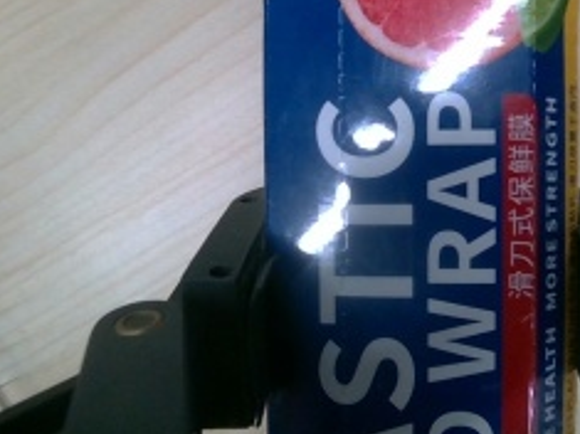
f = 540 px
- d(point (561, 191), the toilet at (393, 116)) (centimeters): No toilet in view.
- measured depth of the box at (420, 139) (centimeters): 7.7
